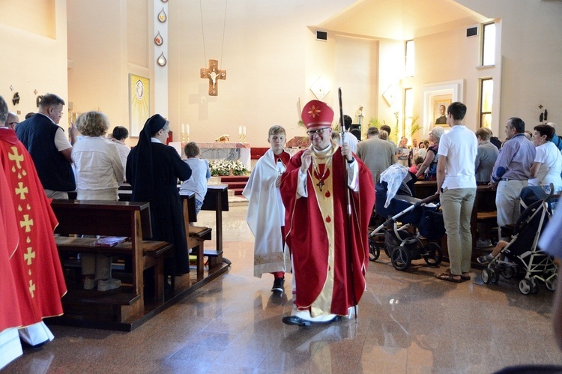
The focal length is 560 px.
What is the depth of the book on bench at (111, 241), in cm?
453.9
